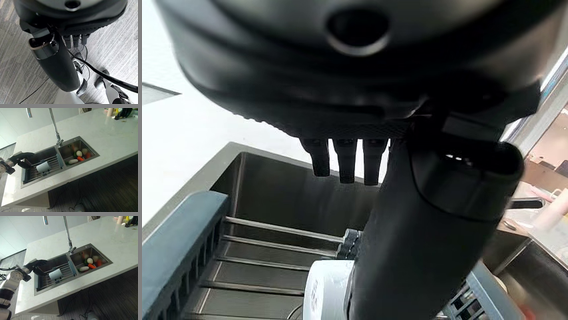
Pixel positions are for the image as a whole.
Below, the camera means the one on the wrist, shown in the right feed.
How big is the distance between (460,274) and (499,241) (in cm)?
59.9

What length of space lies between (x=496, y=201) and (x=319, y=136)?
0.068 metres

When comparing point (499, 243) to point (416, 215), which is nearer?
point (416, 215)

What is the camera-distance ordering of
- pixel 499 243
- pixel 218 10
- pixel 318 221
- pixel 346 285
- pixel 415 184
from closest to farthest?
pixel 218 10
pixel 415 184
pixel 346 285
pixel 318 221
pixel 499 243

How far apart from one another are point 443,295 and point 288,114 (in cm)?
8.9

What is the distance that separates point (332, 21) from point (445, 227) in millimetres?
65

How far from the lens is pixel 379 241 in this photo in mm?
85

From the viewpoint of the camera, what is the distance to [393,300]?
8.9 cm

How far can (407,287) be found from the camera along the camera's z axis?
83 mm

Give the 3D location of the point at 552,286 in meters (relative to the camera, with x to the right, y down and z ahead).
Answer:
(0.443, 0.279, 0.469)

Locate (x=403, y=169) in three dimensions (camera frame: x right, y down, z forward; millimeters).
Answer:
(14, 0, 72)

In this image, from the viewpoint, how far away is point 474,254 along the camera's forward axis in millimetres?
71

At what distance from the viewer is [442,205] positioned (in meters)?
0.064

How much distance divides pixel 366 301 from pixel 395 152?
2.97 inches

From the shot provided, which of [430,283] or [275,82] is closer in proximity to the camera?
[275,82]

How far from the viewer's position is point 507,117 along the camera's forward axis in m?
0.061

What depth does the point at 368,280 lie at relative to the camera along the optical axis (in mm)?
95

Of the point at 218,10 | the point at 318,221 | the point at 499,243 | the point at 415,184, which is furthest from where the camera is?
the point at 499,243

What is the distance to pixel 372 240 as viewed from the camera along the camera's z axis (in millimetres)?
90

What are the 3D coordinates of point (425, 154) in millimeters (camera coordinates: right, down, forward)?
(19, -4, 64)

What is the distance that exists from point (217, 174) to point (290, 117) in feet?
0.835

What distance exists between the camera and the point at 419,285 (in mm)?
81

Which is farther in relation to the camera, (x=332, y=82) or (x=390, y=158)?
(x=390, y=158)
